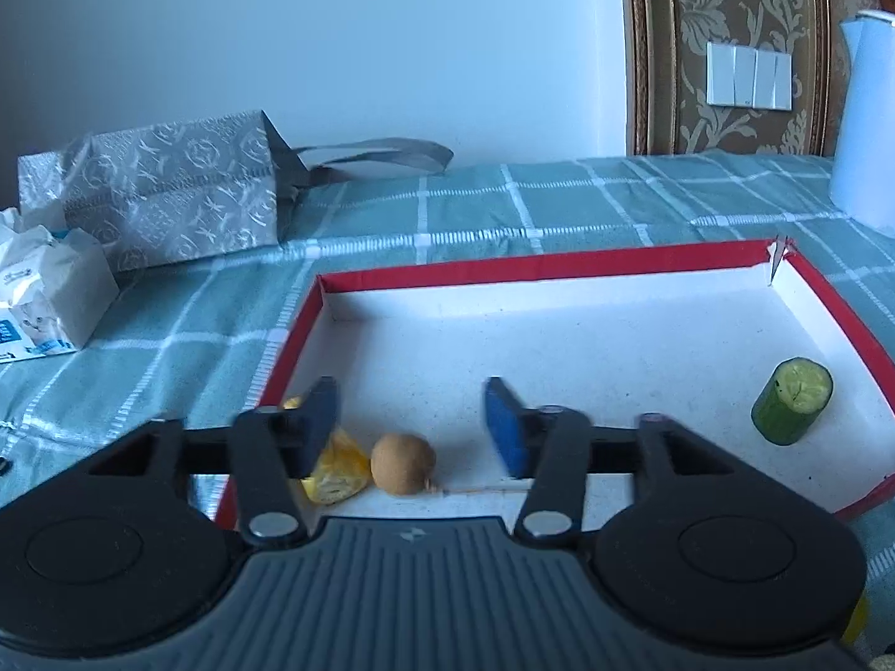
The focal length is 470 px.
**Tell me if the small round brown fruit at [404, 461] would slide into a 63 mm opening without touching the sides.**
Yes.

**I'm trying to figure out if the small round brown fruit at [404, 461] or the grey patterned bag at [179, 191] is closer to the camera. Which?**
The small round brown fruit.

